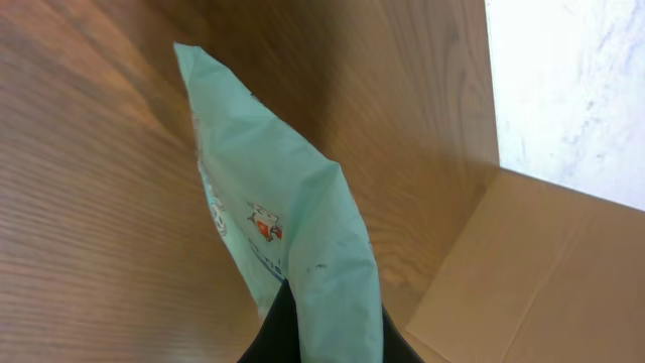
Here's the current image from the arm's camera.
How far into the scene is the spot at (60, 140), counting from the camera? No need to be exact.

16 centimeters

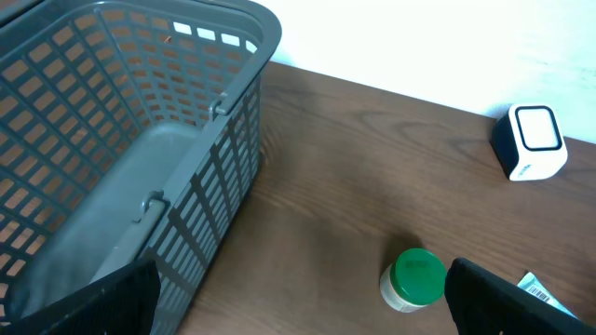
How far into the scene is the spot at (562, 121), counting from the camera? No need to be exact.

59 centimeters

